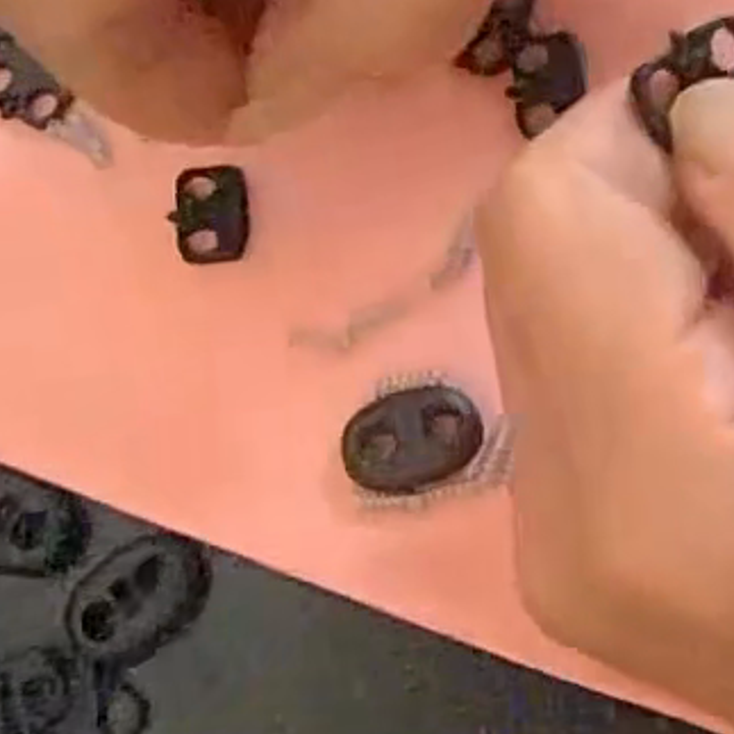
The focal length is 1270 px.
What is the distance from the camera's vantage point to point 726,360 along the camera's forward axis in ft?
0.424

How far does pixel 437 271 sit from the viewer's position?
209mm

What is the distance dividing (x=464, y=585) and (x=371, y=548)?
1.5cm

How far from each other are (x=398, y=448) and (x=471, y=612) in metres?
0.027

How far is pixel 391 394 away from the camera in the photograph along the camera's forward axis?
0.666ft

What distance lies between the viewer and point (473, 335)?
0.673 feet

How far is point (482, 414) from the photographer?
0.663ft

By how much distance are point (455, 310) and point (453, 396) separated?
15mm

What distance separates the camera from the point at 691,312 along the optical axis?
13.2 centimetres

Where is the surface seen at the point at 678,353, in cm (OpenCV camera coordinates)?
(3.2, -0.1, 13.1)

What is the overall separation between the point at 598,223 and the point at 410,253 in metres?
0.076

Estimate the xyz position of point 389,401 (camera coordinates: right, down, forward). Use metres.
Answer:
(0.004, 0.005, 0.201)

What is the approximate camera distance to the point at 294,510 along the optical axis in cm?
19.9

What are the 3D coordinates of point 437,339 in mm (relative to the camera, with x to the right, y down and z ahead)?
(11, -4, 206)

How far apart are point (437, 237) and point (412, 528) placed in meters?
0.048

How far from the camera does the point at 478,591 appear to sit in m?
0.193

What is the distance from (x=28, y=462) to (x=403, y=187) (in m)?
0.075

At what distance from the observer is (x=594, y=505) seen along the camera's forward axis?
0.130m
